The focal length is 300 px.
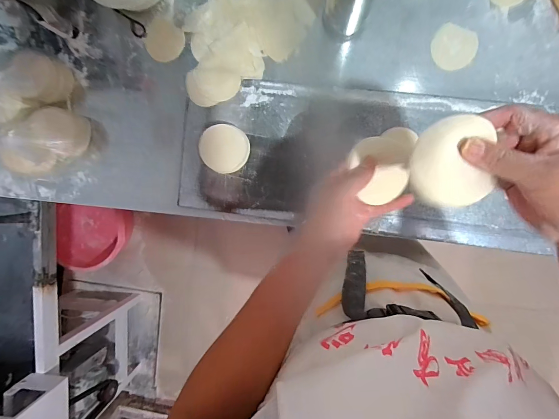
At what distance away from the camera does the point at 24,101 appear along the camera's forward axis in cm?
59.9

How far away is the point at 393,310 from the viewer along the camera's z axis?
0.356 metres

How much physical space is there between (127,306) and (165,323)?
0.205 metres

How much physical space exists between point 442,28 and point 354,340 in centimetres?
58.9

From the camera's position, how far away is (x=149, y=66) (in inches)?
24.60

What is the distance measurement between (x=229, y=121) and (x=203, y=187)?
5.64 inches

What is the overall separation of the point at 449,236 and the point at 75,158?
0.776m

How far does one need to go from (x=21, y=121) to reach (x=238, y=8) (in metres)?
0.473

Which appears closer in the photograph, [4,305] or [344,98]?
[344,98]

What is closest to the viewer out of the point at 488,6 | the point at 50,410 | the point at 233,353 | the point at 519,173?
the point at 519,173

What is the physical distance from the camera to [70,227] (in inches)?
59.50

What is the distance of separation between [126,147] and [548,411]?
0.755 meters

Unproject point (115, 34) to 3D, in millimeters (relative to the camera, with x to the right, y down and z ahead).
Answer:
(-353, -377, 636)

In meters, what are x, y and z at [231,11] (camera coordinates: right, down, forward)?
(-0.093, -0.386, 0.576)

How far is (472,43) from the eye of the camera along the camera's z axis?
22.02 inches

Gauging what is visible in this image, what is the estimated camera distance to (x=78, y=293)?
4.755 ft

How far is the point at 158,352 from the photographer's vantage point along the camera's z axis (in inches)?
60.35

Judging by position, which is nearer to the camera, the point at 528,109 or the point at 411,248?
the point at 528,109

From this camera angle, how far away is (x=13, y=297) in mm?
910

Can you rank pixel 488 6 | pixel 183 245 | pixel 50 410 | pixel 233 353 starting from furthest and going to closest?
pixel 183 245 > pixel 50 410 > pixel 488 6 > pixel 233 353

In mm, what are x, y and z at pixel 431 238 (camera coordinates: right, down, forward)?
(298, 57, 581)

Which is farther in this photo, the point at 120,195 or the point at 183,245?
the point at 183,245

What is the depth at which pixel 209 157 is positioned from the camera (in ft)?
1.827
